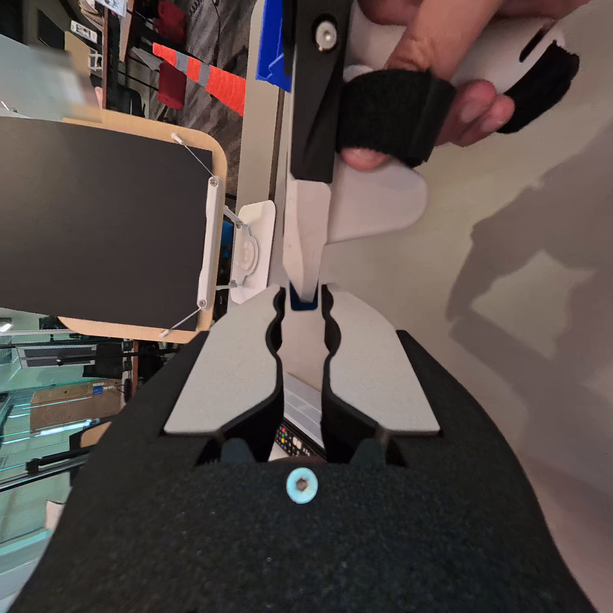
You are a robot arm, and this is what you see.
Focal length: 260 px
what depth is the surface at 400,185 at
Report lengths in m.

About 0.103 m.

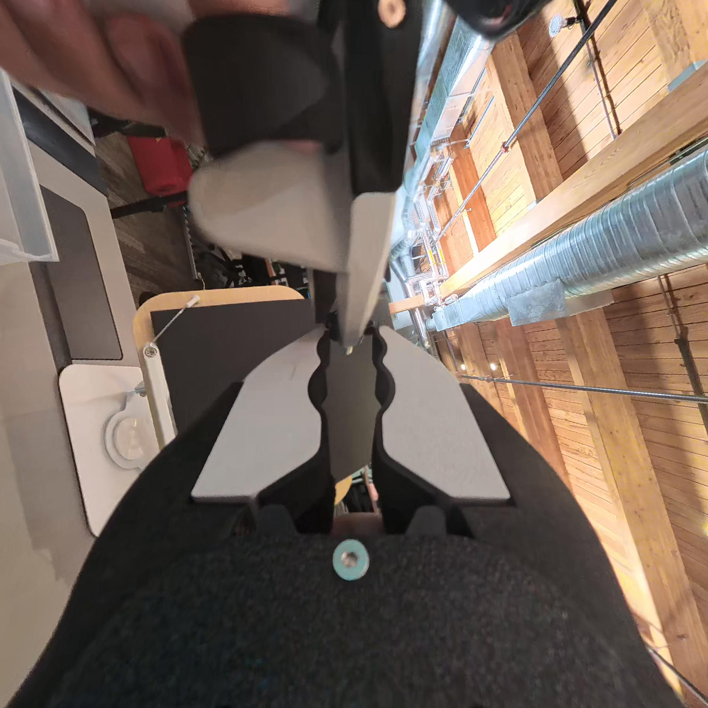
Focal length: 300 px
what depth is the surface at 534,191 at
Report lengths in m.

About 2.829 m.

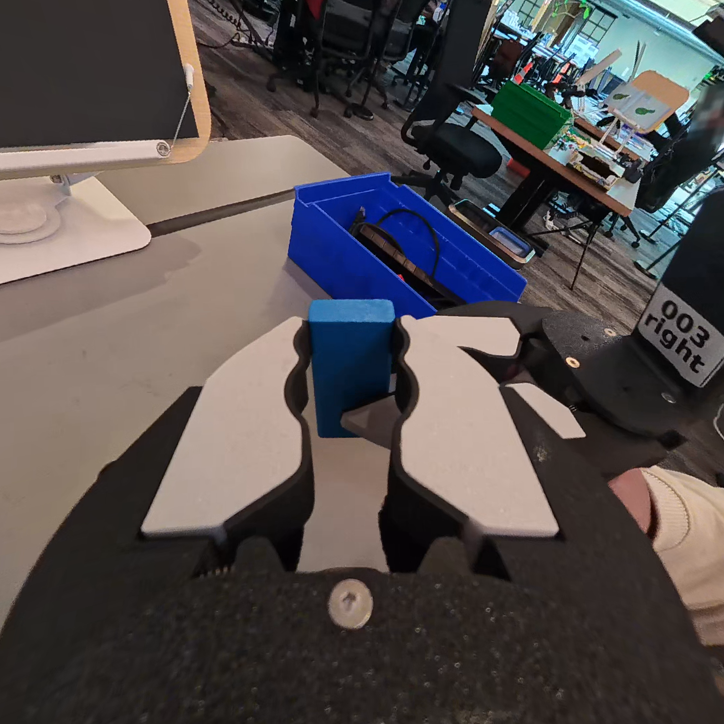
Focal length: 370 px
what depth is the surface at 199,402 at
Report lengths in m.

About 0.088 m.

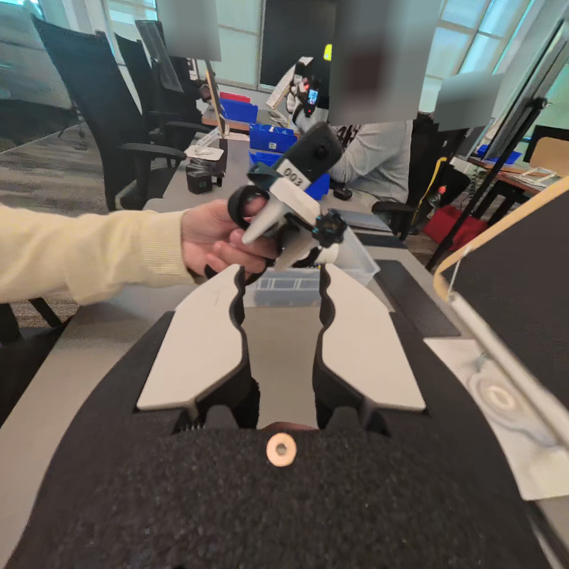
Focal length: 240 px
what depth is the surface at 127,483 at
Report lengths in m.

About 0.044 m.

